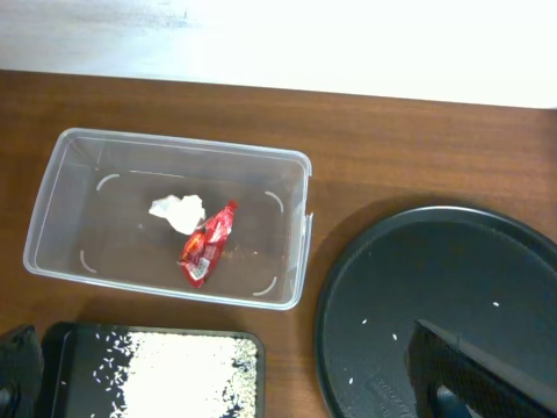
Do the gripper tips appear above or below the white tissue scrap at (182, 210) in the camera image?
below

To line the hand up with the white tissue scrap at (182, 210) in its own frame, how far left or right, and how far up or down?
0.058m to the left, 0.149m down

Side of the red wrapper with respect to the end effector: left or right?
left

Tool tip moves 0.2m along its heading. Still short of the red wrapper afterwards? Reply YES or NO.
YES

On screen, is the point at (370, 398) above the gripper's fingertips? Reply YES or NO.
NO

